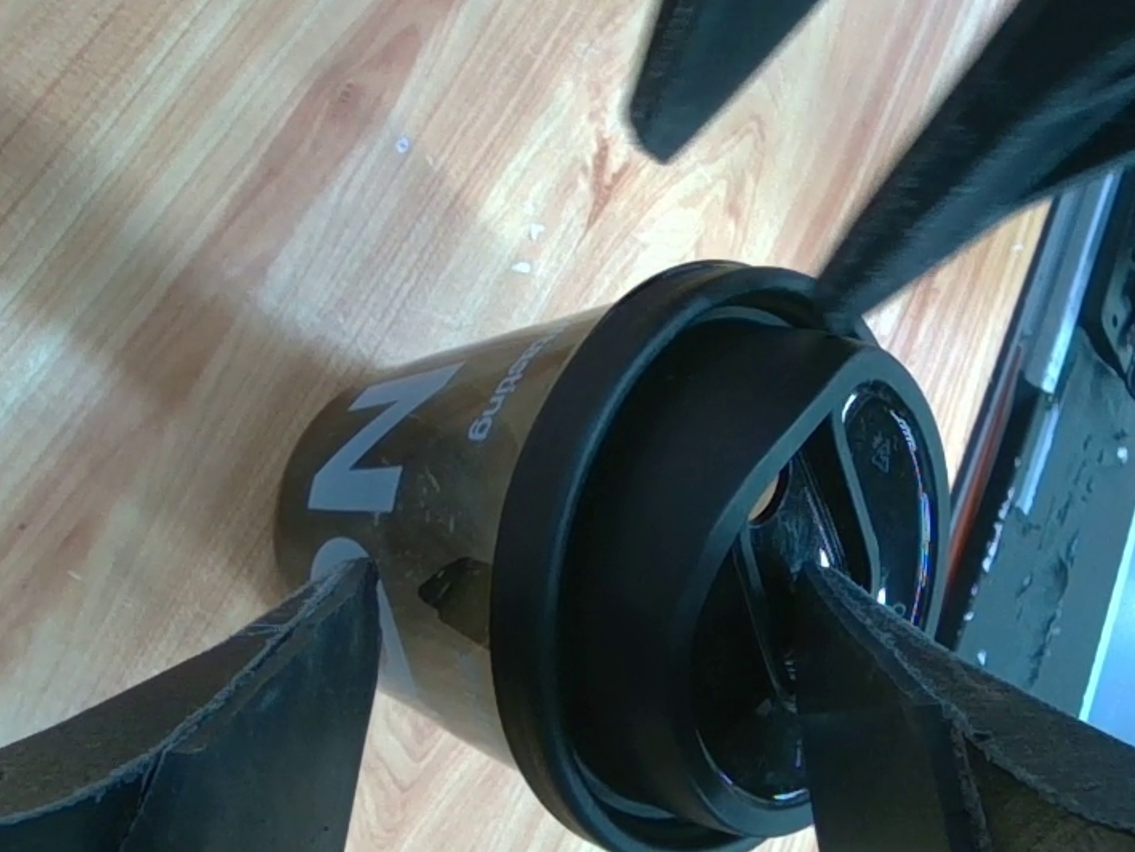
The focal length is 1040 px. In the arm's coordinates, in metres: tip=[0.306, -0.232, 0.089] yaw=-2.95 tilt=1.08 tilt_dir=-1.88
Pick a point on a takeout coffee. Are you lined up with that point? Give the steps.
Takeout coffee: pixel (426, 444)
Spot straight below the gripper: (582, 597)
Gap right in the picture ≈ -0.012 m
Gap up in the picture ≈ 0.022 m
Picture right, in the arm's axes = (cos(yaw), sin(yaw)) = (cos(-2.95), sin(-2.95)) = (-0.982, -0.190)
Picture up, in the arm's axes = (-sin(yaw), cos(yaw)) = (0.190, -0.982)
Move = gap right × picture right + gap up × picture up = -0.012 × (-0.982, -0.190) + 0.022 × (0.190, -0.982) = (0.016, -0.019) m
Goal = tip + move = (0.306, -0.232) + (0.016, -0.019) = (0.322, -0.251) m
Distance to move = √(0.016² + (-0.019)²) = 0.025 m
Lined up (within 0.02 m)? 0.025 ≥ 0.02, so no
